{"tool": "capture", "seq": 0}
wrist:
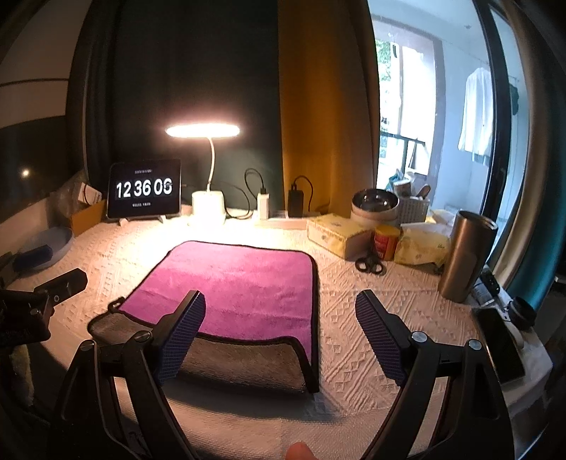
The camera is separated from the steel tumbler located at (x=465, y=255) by two hundred sixty millimetres.
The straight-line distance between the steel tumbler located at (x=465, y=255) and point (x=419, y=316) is one hundred twenty-eight millimetres.
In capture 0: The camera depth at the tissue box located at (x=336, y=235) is four hundred thirty-two millimetres.
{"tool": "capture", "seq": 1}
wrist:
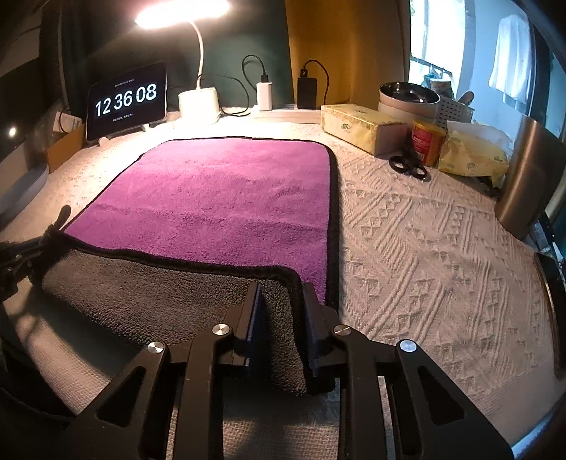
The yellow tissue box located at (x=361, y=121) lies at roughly two hundred seventy-one millimetres from the camera.
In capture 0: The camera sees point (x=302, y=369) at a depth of one hundred eighty-six millimetres.
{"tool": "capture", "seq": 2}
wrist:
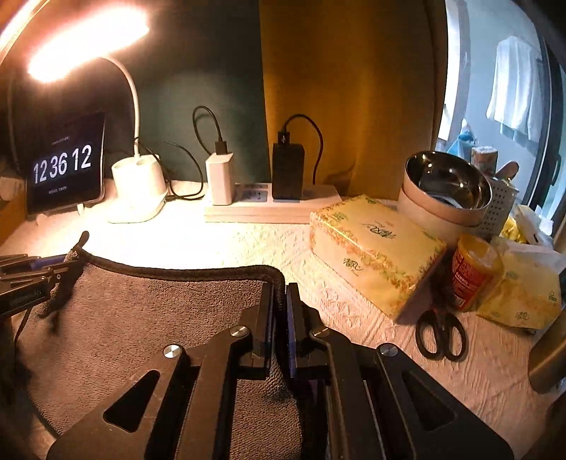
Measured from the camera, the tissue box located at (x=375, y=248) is one hundred sixty-seven millimetres away.
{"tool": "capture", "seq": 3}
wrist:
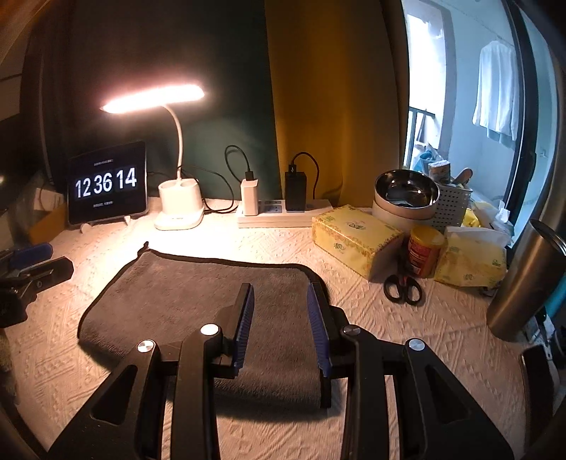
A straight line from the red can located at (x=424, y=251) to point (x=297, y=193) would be two hundred forty millimetres long.
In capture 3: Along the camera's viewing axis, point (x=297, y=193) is three hundred ninety-three millimetres out.
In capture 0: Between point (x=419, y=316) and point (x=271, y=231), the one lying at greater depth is point (x=271, y=231).
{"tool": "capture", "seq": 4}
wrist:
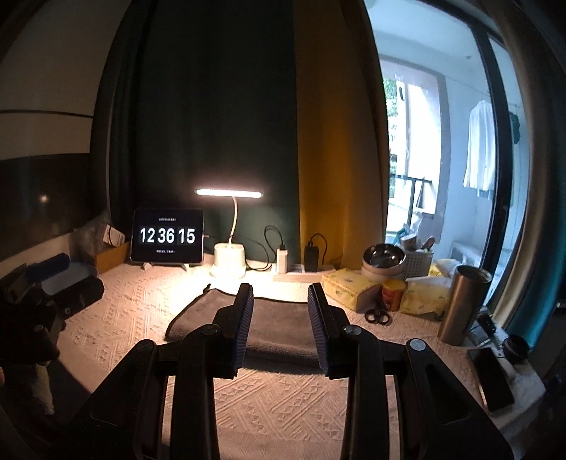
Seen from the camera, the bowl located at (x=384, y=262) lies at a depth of five hundred thirty-nine millimetres.
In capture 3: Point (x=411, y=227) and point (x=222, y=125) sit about three hundred eighty-six millimetres from each other.
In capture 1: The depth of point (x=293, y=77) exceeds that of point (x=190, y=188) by one hundred ninety-five millimetres.
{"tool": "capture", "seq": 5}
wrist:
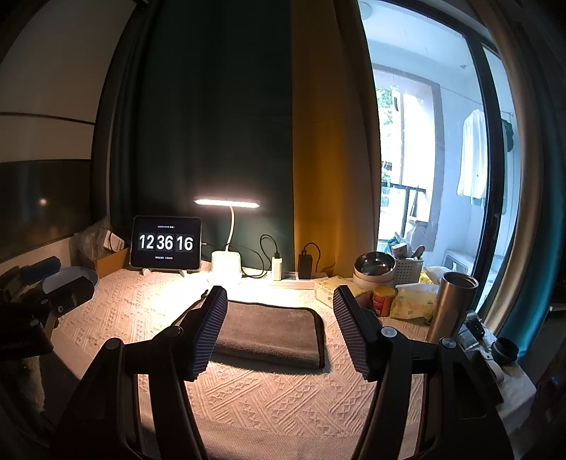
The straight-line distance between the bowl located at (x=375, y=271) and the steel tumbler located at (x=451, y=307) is two hundred sixty-nine millimetres.
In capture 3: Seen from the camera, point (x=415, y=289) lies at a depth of two hundred fifty-nine millimetres.
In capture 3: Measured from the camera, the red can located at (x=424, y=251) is two hundred sixty millimetres away.
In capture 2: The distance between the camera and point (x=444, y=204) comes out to one hundred sixty-nine millimetres.
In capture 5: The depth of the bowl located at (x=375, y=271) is five hundred sixty-five millimetres.
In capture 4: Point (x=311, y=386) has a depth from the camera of two hundred sixty-five millimetres.
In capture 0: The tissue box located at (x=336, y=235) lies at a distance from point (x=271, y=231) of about one hundred seventy-six millimetres.
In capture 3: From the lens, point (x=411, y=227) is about two hundred ninety-four millimetres away.
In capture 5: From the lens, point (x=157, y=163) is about six hundred fifty-two millimetres away.
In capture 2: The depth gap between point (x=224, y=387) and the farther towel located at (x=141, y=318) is ninety-five millimetres.
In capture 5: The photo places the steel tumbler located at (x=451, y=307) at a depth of three hundred six millimetres.
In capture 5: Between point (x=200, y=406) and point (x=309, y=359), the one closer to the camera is point (x=200, y=406).
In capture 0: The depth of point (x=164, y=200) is five hundred seventy-two millimetres.
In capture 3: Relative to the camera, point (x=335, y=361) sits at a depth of sixty-seven millimetres.
